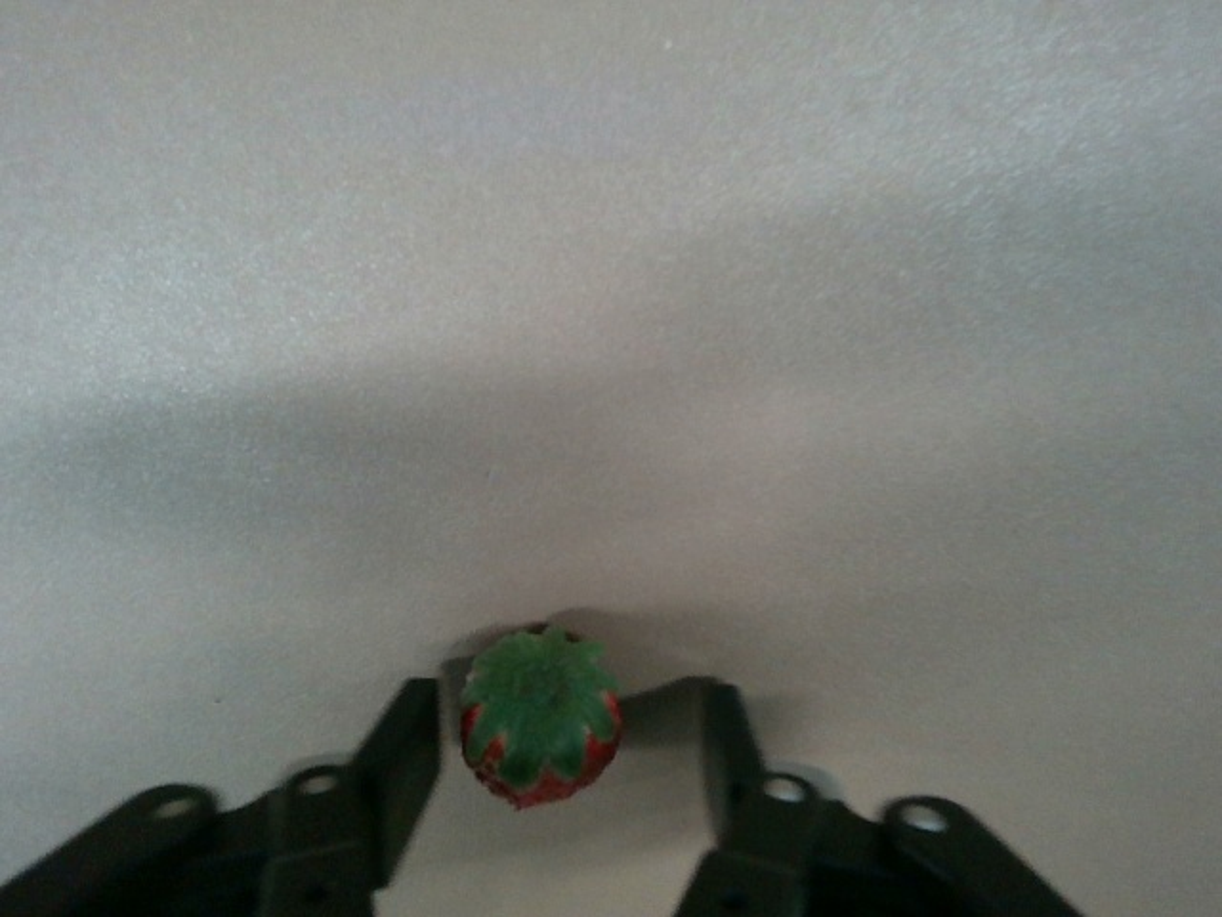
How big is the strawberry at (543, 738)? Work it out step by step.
Actual size ≈ 3.0 cm
Edge pixels: (524, 633), (554, 798)
Size in the image = √((554 - 524)² + (798 - 633)²) = 168 px
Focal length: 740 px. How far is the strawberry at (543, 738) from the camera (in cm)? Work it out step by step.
Distance = focal length × actual size / size in the image = 740 × 3.0 / 168 = 13.2 cm
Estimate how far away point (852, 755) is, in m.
0.157
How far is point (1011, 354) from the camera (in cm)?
13.7
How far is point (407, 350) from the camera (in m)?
0.142
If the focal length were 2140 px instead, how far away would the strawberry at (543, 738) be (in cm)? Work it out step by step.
Distance = focal length × actual size / size in the image = 2140 × 3.0 / 168 = 38.2 cm
